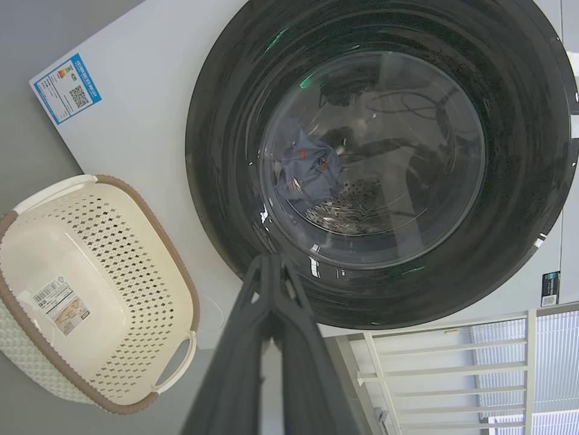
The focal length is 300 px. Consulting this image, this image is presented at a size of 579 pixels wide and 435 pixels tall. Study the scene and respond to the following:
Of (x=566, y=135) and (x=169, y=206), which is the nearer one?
(x=566, y=135)

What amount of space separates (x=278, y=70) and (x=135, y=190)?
0.262m

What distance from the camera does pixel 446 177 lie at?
395 mm

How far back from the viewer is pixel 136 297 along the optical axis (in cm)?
49.6

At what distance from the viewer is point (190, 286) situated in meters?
0.482

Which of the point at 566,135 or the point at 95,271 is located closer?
the point at 566,135

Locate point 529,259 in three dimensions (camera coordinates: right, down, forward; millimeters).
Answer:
(292, 51, 364)

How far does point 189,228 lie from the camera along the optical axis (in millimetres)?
480

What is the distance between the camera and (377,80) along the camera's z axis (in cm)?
36.5

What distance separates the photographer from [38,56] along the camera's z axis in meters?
0.432

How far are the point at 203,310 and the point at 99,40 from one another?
46.3cm

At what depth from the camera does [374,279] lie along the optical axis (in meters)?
0.436

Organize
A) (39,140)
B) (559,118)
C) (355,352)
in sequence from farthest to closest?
(355,352), (39,140), (559,118)

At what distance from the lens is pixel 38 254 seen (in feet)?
1.281

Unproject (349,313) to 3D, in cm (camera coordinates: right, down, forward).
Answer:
(8.8, 14.2, 44.3)

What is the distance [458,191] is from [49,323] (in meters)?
0.575

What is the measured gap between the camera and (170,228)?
0.488 meters

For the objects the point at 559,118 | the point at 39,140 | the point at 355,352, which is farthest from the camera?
the point at 355,352

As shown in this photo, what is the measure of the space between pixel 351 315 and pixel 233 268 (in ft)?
0.621

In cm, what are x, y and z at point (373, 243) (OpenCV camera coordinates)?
(12.9, 4.1, 46.0)

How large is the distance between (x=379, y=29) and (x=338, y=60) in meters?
0.053

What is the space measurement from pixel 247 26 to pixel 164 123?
6.89 inches

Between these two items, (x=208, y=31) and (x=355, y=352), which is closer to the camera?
(x=208, y=31)
